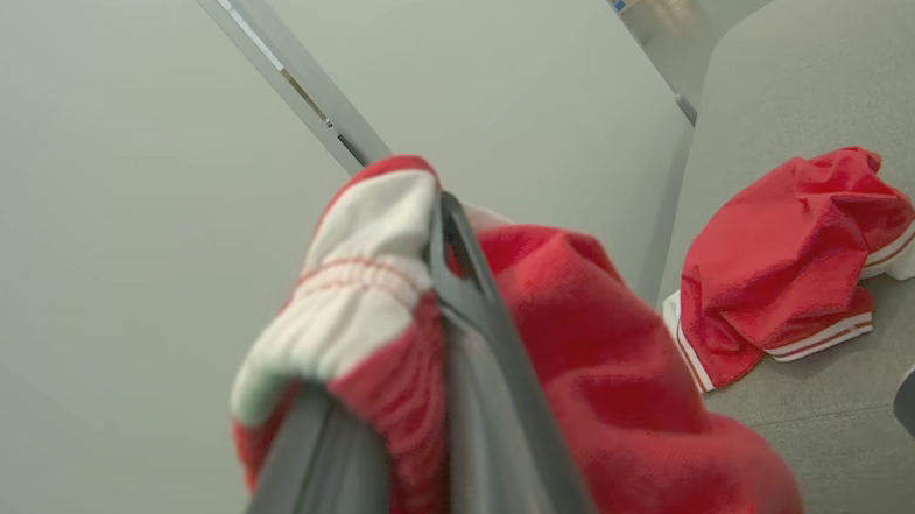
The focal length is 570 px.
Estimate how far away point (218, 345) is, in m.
0.572
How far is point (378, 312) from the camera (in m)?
0.065
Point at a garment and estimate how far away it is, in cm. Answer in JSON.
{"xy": [814, 232], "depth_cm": 43.3}
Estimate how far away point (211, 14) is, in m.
0.732
